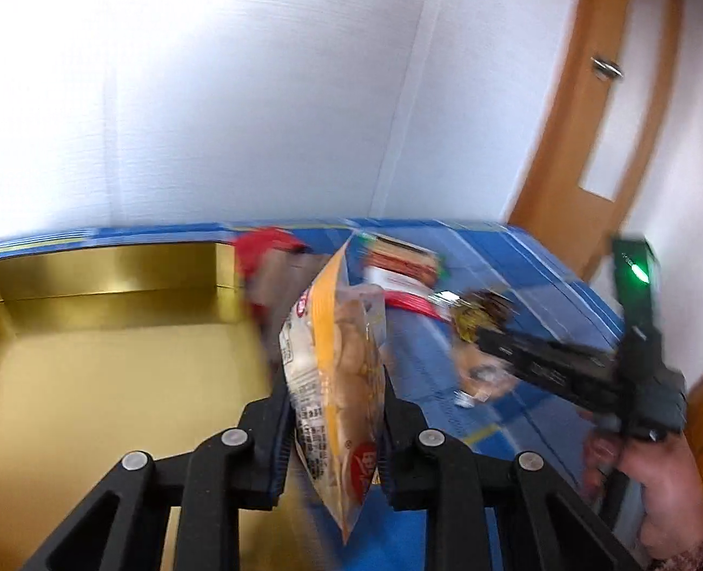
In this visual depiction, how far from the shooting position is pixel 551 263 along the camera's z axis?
1.682 ft

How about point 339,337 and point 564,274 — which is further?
point 564,274

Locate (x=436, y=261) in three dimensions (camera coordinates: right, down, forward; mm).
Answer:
(95, -26, 367)

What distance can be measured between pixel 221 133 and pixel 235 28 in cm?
12.5

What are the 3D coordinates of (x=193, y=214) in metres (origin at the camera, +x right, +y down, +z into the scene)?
(-0.194, -0.088, 0.374)

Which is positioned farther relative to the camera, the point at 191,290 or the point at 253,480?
the point at 191,290

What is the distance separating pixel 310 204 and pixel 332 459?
0.389 m

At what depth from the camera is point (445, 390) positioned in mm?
248

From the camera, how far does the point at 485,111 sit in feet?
1.466

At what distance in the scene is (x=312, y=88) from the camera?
13.23 inches

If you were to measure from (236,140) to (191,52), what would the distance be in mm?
120

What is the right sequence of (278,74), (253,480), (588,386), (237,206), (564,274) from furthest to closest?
1. (564,274)
2. (237,206)
3. (278,74)
4. (588,386)
5. (253,480)

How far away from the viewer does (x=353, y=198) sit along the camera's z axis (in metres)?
0.452

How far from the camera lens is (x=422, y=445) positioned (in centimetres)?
7.5

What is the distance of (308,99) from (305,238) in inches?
6.51

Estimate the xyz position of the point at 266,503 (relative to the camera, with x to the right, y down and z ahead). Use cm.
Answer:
(-1.9, 5.1, 6.4)

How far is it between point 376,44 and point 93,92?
1.088ft

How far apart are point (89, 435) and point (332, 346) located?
0.187 m

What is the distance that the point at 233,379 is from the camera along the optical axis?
0.695ft

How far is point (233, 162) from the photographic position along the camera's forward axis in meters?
0.357

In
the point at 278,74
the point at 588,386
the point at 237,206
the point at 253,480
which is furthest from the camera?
the point at 237,206

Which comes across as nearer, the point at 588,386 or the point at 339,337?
the point at 339,337

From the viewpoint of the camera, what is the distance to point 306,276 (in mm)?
291
